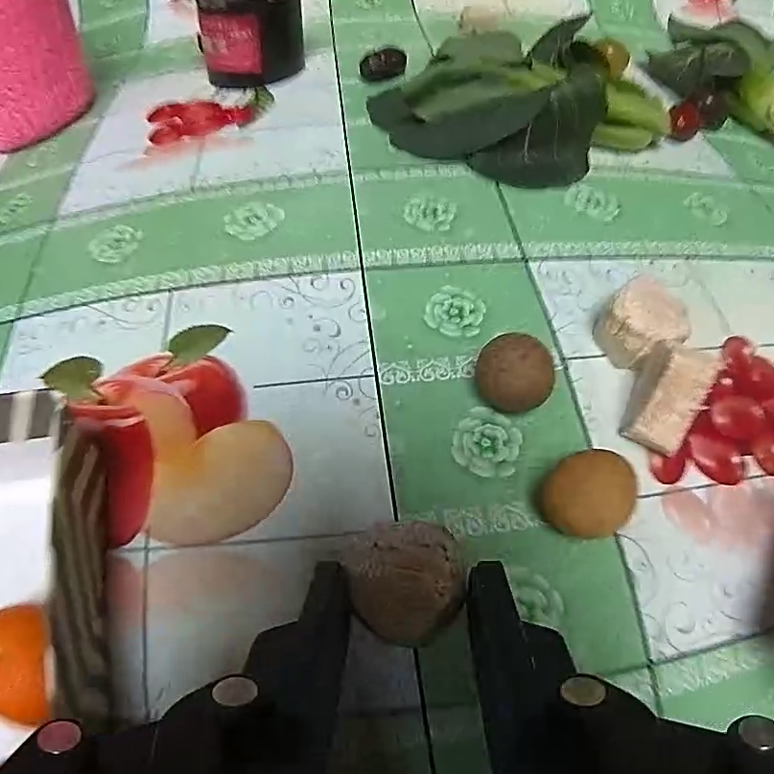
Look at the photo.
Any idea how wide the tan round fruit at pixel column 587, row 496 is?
about 25 mm
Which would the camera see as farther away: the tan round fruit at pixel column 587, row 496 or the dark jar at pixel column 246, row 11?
the dark jar
